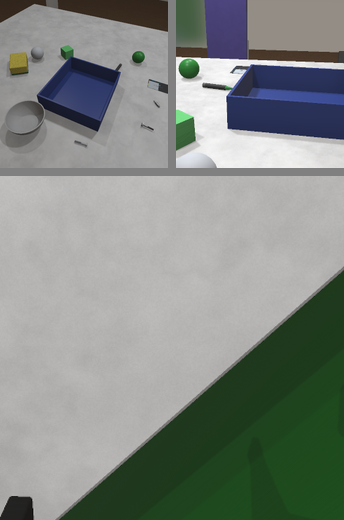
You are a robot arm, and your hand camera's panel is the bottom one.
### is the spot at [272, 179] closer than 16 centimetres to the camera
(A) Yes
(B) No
(B) No

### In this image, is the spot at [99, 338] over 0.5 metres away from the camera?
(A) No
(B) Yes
(A) No

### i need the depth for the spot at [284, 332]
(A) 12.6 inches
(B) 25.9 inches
(B) 25.9 inches

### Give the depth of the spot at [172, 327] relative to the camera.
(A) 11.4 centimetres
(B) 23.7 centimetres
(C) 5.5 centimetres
(B) 23.7 centimetres

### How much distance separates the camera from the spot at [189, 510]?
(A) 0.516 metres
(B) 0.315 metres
(A) 0.516 metres

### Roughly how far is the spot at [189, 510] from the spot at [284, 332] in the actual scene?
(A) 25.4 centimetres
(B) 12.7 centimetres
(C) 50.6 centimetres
(A) 25.4 centimetres

